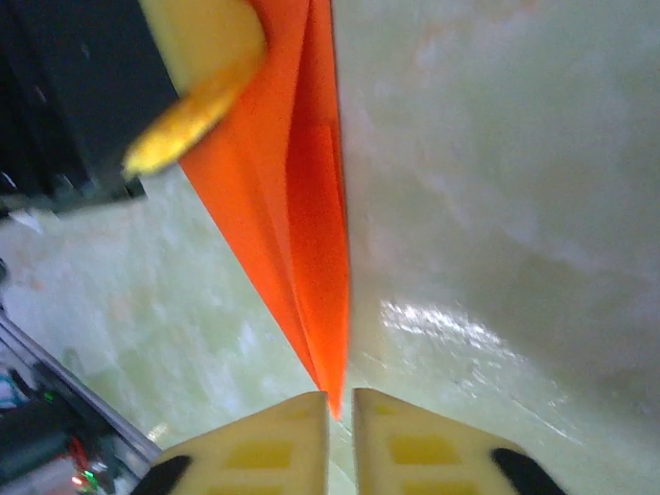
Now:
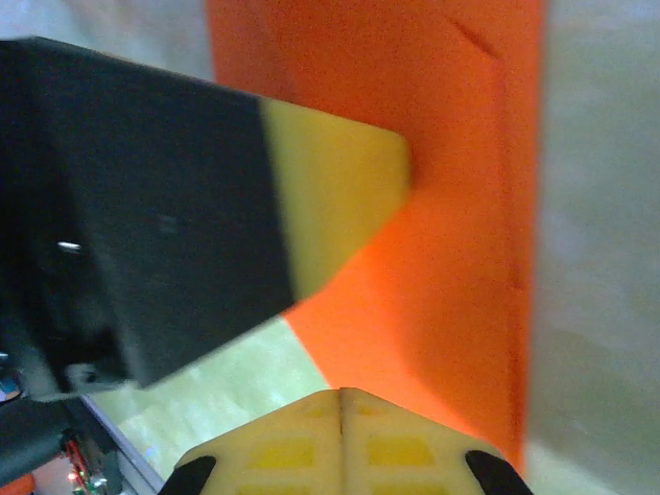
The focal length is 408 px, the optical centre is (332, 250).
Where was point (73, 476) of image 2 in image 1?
[78, 480]
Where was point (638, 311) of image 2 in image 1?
[374, 123]
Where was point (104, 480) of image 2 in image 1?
[104, 467]
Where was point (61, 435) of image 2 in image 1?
[64, 435]
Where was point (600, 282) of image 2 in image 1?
[355, 113]
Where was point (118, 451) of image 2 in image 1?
[116, 435]
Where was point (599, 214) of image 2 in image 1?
[345, 71]
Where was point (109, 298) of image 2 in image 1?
[54, 137]
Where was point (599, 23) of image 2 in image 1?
out of view
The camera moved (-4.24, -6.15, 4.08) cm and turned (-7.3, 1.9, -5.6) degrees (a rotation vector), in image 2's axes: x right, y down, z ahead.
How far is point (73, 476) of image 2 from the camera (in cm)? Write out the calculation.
Same point in image 1: (78, 480)
Lens distortion: small
Without the rotation = (78, 480) rotated by (7.3, -1.9, 5.6) degrees = (56, 395)
Disparity in y = 395 − 476 = -81 px
Pixels from centre = 395 − 250 = 145 px
Depth = (focal length × move down − pixels from centre × move ahead) / disparity = (408 × (-6.15) − 145 × 4.08) / (-81) = (-2509.2 − 591.6) / (-81) = -3100.8 / (-81) = 38.3 cm
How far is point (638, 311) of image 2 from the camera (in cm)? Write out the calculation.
Same point in image 1: (374, 123)
Lens distortion: small
Without the rotation = (374, 123) rotated by (7.3, -1.9, 5.6) degrees = (377, 68)
Disparity in x = 377 − 638 = -261 px
Pixels from centre = 377 − 332 = 45 px
Depth = (focal length × move right − pixels from centre × move ahead) / disparity = (408 × (-4.24) − 45 × 4.08) / (-261) = (-1729.92 − 183.6) / (-261) = -1913.52 / (-261) = 7.3 cm
